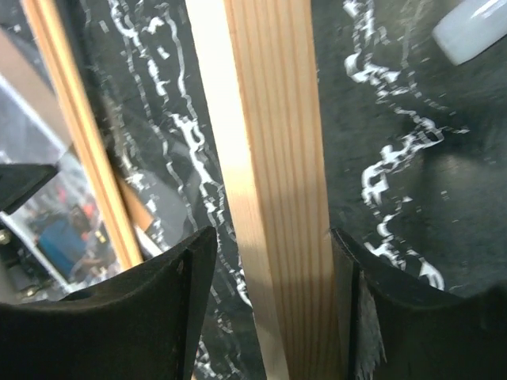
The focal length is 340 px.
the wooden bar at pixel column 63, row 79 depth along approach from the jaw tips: 19.8 centimetres
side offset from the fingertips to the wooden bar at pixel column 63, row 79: 19.2 centimetres to the left
